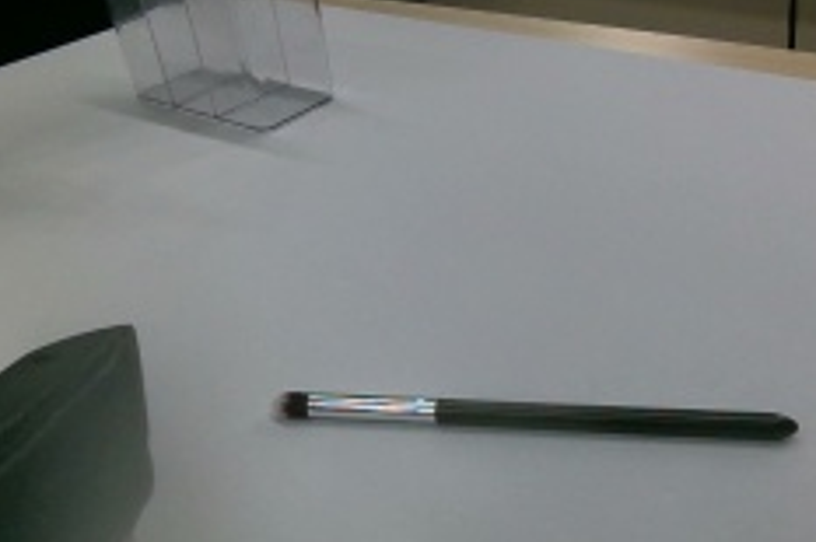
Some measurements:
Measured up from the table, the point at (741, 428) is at 0 cm.
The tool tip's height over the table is 10 cm.
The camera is 17 cm above the table.
